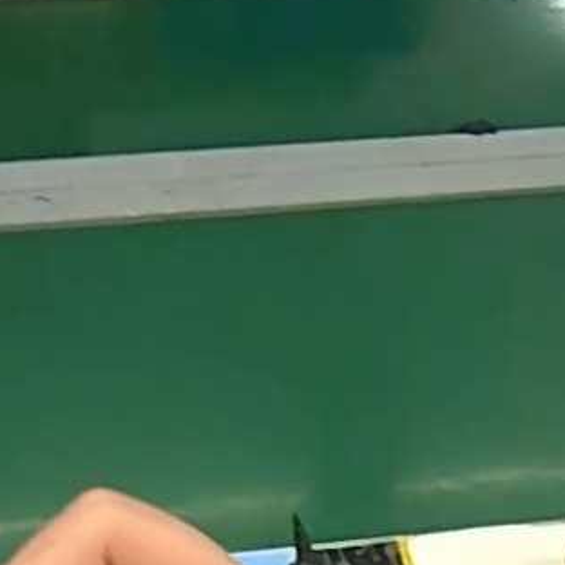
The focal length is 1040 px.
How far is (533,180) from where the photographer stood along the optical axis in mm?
867

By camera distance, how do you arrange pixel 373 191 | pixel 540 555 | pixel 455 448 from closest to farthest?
pixel 540 555
pixel 373 191
pixel 455 448

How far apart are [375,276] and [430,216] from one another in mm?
79

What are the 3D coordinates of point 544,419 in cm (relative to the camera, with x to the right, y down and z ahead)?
(26.8, 14.1, 106.6)

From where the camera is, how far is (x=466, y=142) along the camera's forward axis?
0.85m

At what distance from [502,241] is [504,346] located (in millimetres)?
111

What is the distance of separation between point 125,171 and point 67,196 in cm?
4.8

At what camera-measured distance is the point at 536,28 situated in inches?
51.25

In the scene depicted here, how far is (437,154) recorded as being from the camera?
33.60 inches

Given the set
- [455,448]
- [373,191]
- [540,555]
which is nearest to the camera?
[540,555]

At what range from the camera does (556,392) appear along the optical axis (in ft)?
3.48

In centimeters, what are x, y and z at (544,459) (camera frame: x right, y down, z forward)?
(27.1, 18.3, 107.4)

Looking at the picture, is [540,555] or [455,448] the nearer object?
[540,555]

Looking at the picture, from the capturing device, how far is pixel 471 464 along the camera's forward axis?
1.08 metres

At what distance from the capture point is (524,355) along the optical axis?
1.05 meters

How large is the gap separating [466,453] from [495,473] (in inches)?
1.48

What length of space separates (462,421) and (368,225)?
0.23 metres

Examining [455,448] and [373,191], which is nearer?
[373,191]

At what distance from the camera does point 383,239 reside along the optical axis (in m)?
1.02

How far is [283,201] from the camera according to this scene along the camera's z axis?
0.83 m

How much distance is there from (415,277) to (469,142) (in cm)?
21.2

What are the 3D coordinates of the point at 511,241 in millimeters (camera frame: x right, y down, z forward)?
(221, -39, 1007)
